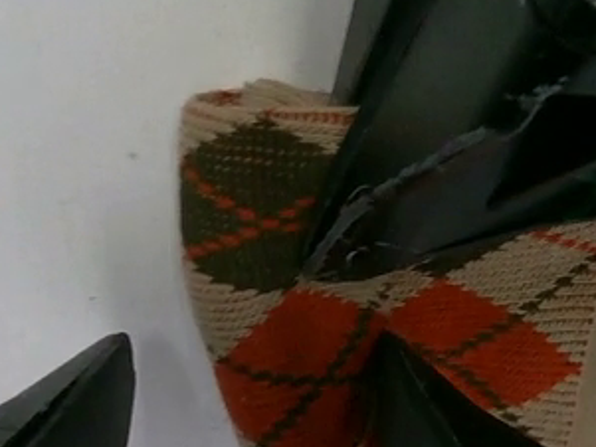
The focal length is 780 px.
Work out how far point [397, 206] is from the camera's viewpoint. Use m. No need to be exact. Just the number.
0.12

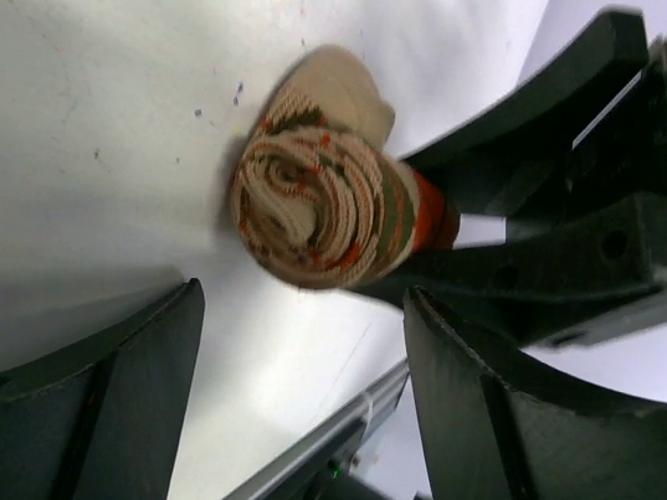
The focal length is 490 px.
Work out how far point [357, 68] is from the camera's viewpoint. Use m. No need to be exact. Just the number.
0.17

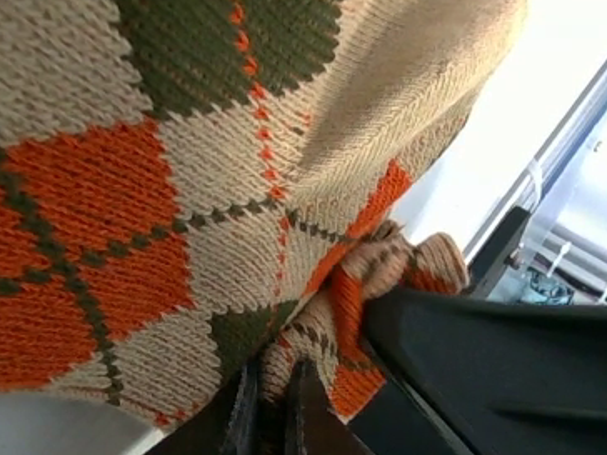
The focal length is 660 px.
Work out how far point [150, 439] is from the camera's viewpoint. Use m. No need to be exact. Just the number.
0.13

